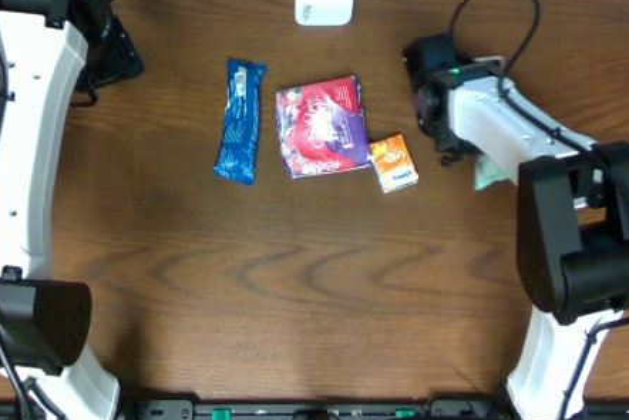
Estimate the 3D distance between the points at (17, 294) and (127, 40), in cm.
33.3
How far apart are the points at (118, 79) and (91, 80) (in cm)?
2.9
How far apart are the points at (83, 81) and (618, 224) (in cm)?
49.1
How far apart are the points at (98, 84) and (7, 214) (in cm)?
24.2
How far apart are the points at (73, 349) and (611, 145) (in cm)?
45.0
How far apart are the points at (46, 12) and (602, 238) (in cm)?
45.2
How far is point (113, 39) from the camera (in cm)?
64.2
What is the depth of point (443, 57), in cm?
77.3
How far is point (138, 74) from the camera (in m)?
0.67
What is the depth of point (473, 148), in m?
0.85
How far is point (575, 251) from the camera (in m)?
0.50
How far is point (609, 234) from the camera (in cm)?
51.8
